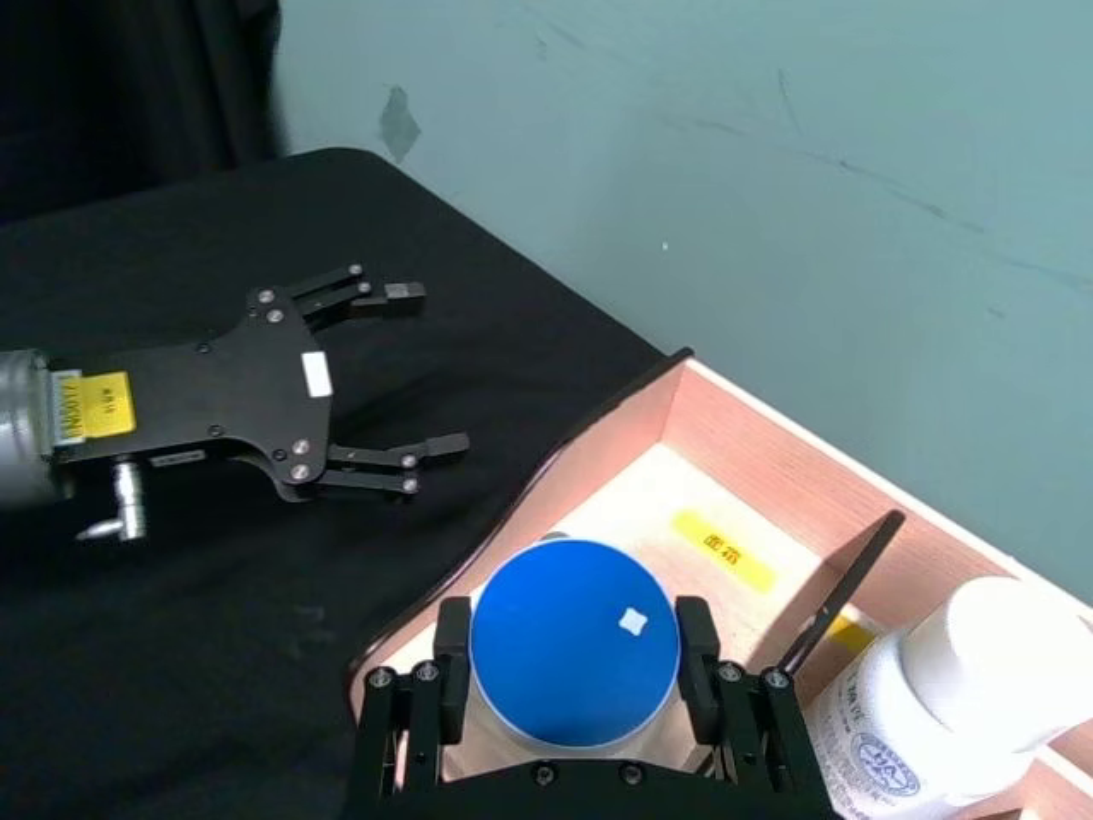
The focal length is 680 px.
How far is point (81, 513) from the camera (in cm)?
37.2
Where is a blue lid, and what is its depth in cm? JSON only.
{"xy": [574, 639], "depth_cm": 15.8}
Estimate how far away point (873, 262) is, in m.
0.378
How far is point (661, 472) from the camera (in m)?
0.323
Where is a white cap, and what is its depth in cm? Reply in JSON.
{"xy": [999, 658], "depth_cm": 15.5}
